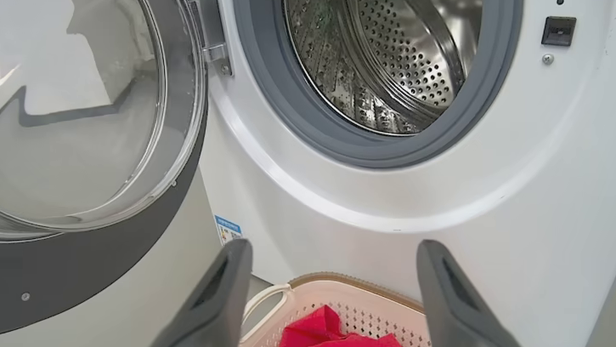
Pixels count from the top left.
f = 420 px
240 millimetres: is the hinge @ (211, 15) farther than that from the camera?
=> yes
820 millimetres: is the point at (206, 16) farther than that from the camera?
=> no
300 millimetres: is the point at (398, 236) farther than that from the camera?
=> yes
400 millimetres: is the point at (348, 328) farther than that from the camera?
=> yes
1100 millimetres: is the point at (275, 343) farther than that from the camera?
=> no
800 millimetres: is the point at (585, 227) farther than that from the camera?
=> no
